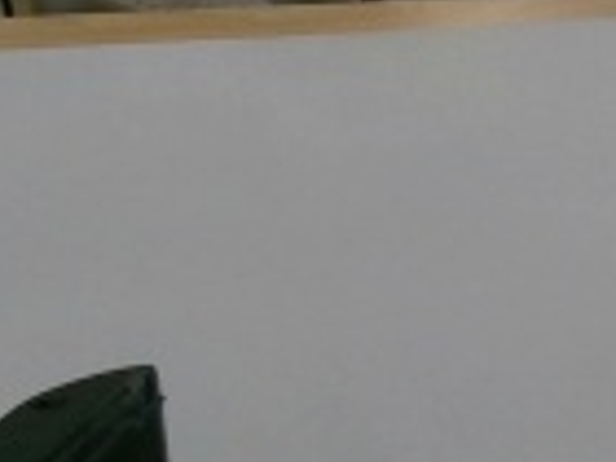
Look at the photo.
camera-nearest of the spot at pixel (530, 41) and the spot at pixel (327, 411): spot at pixel (327, 411)
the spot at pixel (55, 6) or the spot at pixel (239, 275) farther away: spot at pixel (55, 6)
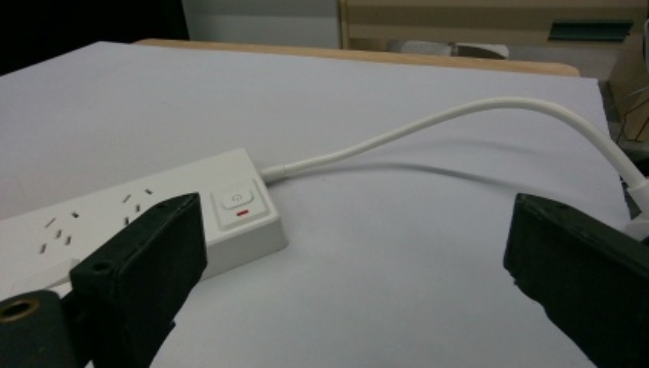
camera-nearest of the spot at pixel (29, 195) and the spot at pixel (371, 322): spot at pixel (371, 322)
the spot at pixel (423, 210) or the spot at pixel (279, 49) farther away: spot at pixel (279, 49)
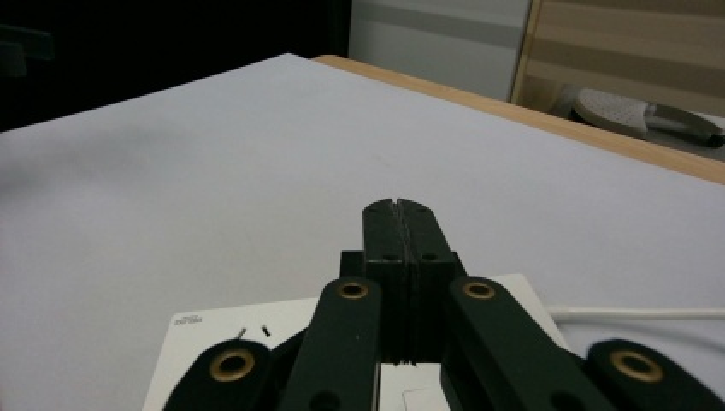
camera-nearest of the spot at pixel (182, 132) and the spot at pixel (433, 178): spot at pixel (433, 178)
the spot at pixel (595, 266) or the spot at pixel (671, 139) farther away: spot at pixel (671, 139)
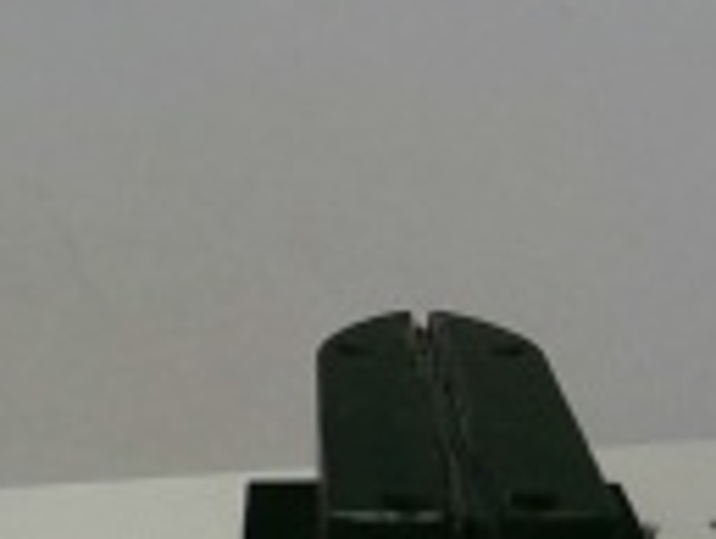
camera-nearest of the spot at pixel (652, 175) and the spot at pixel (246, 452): spot at pixel (246, 452)
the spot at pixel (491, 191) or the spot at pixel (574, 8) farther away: spot at pixel (574, 8)
